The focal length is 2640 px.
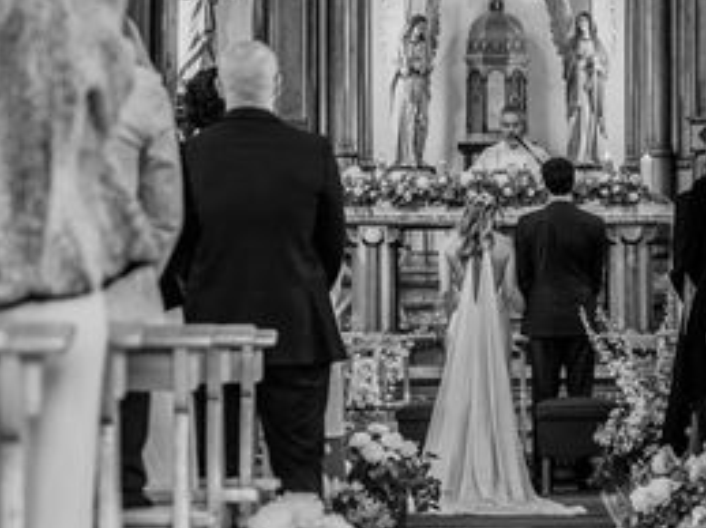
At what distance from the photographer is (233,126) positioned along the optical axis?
24.8 ft

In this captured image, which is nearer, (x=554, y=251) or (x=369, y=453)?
(x=369, y=453)

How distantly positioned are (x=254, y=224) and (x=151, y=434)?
0.71m

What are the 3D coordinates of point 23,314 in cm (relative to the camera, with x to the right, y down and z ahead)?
(-54, 8, 433)

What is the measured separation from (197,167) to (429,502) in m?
3.71

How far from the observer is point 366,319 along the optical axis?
18.0 m

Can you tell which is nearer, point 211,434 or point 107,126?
point 107,126

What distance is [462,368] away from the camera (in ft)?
40.3

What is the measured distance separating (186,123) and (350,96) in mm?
10421

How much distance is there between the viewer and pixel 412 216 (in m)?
17.6

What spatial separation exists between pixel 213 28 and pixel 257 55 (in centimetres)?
1136

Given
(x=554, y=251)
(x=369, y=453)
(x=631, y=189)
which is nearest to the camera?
(x=369, y=453)

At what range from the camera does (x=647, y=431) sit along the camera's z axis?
1118 centimetres

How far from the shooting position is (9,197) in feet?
14.1

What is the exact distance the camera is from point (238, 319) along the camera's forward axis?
7644mm

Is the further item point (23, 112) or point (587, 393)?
point (587, 393)

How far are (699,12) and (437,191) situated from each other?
8.26 ft

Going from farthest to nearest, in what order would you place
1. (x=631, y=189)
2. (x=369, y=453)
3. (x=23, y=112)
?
(x=631, y=189), (x=369, y=453), (x=23, y=112)

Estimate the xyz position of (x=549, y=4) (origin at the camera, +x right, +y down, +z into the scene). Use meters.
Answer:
(1.45, -1.92, 19.42)

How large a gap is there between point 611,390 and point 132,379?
10419 millimetres

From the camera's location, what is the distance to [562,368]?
43.6 ft

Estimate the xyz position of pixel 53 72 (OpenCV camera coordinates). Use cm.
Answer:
(-48, -31, 429)

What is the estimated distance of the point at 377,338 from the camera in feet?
52.3
